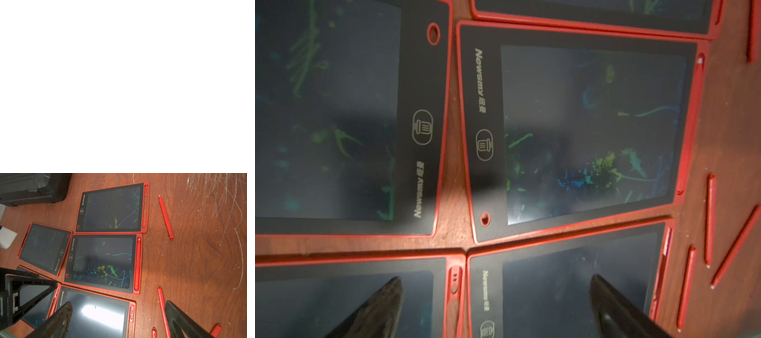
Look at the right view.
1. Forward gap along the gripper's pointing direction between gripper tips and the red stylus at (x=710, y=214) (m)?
0.107 meters.
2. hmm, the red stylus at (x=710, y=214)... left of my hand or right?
Right.
